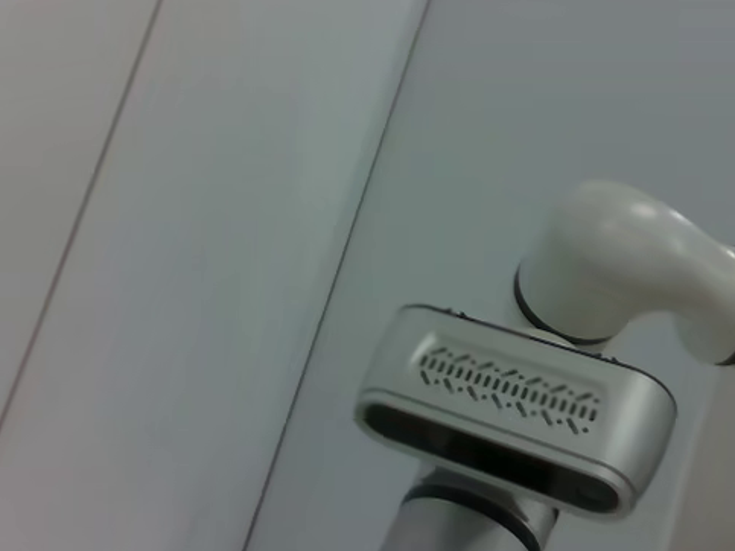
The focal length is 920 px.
Quick one: the point at (352,2) or the point at (54,530), which is farther out from the camera?
1. the point at (54,530) 2. the point at (352,2)
Answer:
2
What's the distance between the point at (54,530) and the point at (57,232)?
1. 97 cm 2. 59 cm 3. 22 cm 4. 36 cm
Answer:
3
The point at (352,2) to the point at (466,277), how far?
1. 28 cm 2. 15 cm
Answer:
1
Tell me how far into the scene the point at (487,286) sits, measured from the camera.
1. 139 cm 2. 89 cm
Answer:
2
depth of the point at (717,513)
1. 84 cm 2. 283 cm 3. 520 cm 4. 154 cm
Answer:
4
